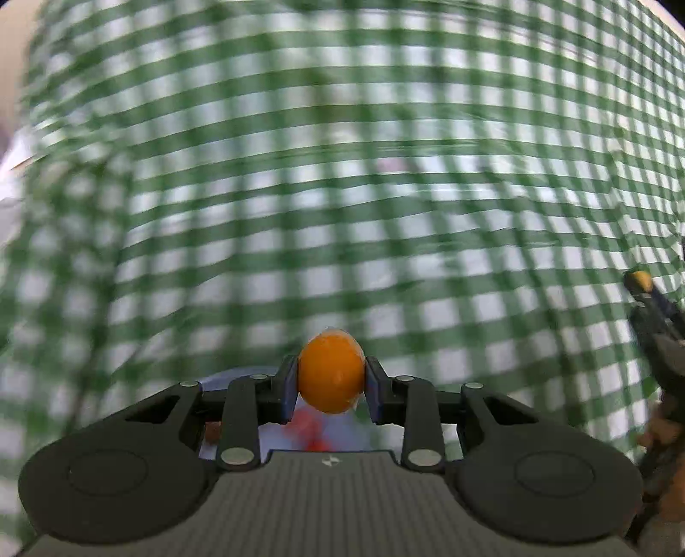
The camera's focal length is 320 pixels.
Q: is the spot at pixel (520, 237) nearer to camera compared to the spot at pixel (474, 434)
Write 1 for yes and 0 for no.
A: 0
Q: is the spot at pixel (169, 328) nearer to camera compared to the spot at pixel (522, 147)
Write 1 for yes and 0 for no.
A: 1
Q: is the spot at pixel (393, 34) nearer to camera compared to the spot at pixel (593, 405)
Write 1 for yes and 0 for no.
A: 0
